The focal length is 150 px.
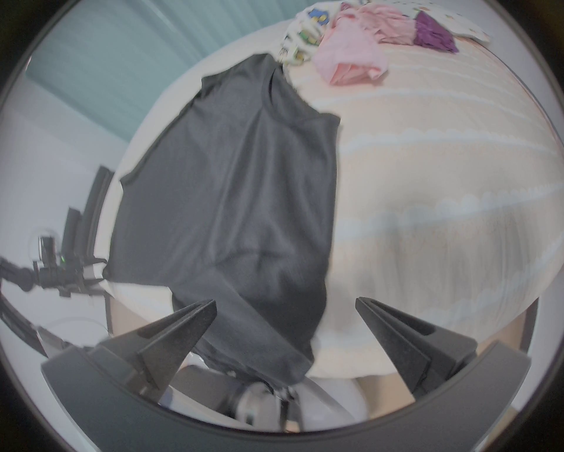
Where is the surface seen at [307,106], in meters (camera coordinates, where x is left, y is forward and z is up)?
(-0.030, 0.147, 0.139)

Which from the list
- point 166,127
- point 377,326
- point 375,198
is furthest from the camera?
point 166,127

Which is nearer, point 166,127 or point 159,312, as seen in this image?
point 159,312

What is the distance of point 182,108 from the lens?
0.995 feet

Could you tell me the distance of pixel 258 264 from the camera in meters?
0.116

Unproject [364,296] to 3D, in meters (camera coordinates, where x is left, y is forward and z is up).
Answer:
(-0.059, 0.094, -0.049)

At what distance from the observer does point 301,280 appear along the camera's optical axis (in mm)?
105

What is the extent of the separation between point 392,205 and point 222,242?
0.149 metres

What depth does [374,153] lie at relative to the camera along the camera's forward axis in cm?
11.3

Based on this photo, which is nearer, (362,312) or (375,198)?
(362,312)

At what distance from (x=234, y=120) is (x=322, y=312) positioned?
9.93 inches

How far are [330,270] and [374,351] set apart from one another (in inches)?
2.89

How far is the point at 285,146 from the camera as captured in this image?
140mm

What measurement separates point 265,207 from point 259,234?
24mm

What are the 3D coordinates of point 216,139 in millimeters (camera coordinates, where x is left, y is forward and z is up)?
(93, 189, 125)

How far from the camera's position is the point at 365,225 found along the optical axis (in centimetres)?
10.5

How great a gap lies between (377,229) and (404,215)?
24mm

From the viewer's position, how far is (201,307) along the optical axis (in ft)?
0.245

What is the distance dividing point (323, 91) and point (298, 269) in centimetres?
21.3

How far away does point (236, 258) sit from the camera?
12.5 centimetres

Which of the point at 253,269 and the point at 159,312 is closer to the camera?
the point at 253,269

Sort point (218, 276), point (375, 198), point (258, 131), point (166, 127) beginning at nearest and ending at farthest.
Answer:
point (375, 198)
point (218, 276)
point (258, 131)
point (166, 127)

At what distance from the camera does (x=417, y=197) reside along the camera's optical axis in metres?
0.093
